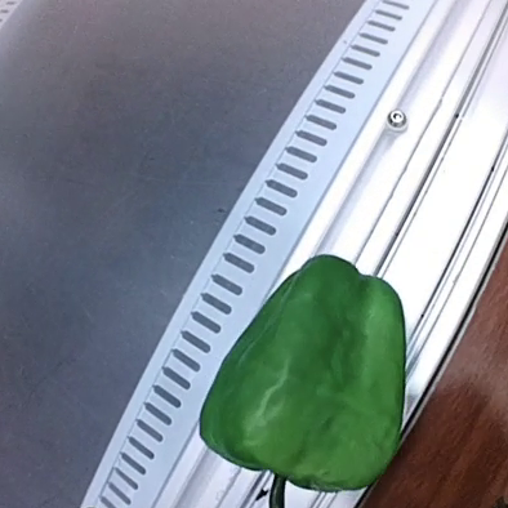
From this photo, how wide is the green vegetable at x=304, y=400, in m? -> 0.070
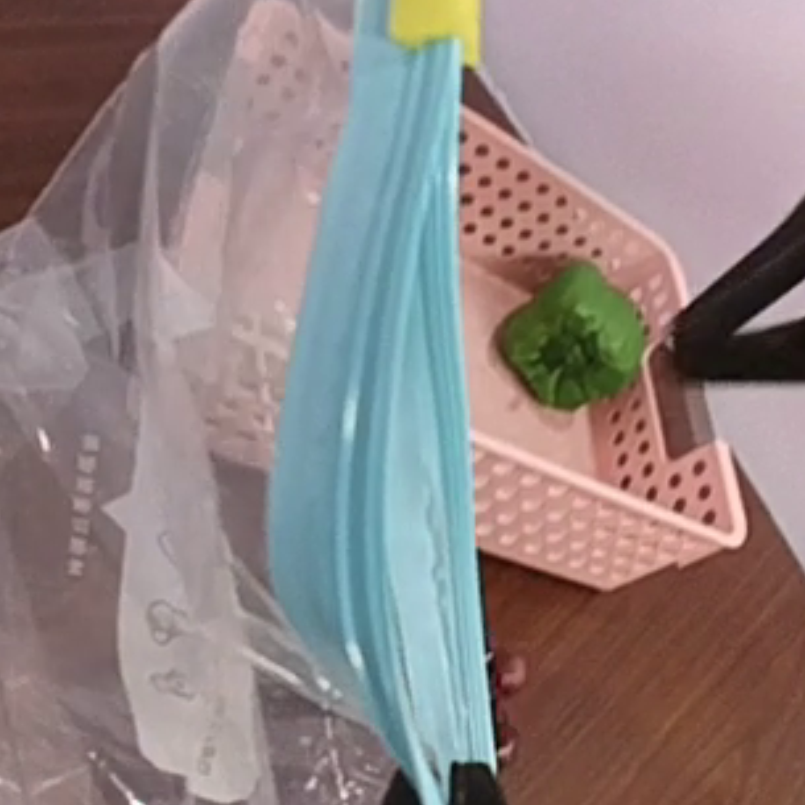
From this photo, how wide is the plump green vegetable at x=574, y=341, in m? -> 0.077
